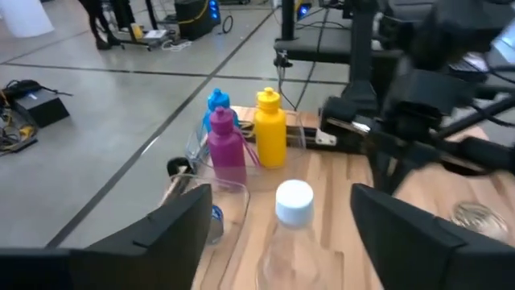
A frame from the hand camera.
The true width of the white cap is 2.9 centimetres.
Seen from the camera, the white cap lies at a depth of 20.5 centimetres.
